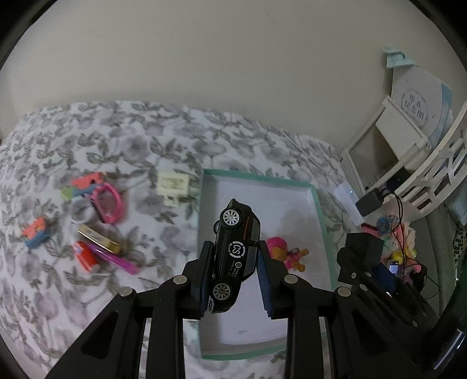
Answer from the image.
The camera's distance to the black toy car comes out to 11 cm.
